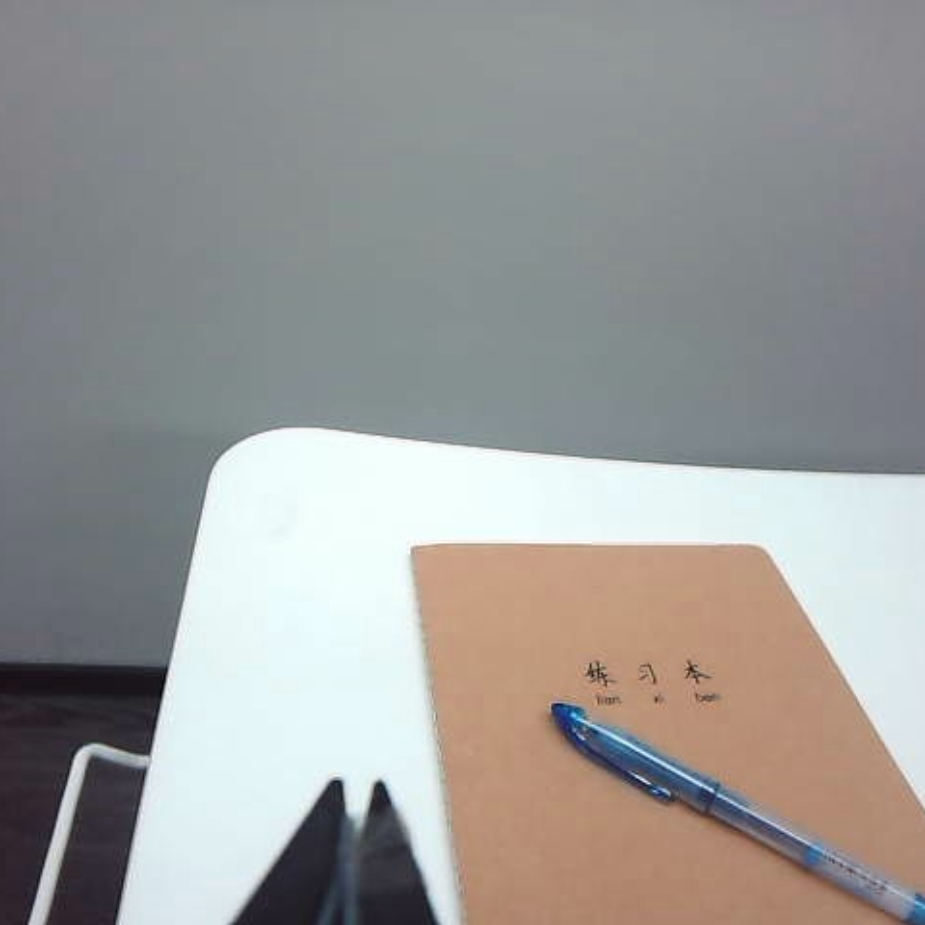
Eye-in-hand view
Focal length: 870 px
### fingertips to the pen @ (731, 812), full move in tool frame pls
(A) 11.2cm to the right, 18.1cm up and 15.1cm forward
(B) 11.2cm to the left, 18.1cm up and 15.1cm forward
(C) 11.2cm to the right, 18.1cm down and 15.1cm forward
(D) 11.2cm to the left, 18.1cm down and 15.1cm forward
C

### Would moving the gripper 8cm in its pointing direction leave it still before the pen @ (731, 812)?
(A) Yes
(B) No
A

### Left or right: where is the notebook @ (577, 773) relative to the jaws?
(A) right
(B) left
A

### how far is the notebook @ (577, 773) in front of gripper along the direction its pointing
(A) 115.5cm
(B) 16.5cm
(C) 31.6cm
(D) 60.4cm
B

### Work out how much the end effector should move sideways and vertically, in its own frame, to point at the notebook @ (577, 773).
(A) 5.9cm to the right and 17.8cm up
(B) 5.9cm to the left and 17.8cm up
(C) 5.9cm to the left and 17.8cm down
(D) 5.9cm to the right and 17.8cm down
D

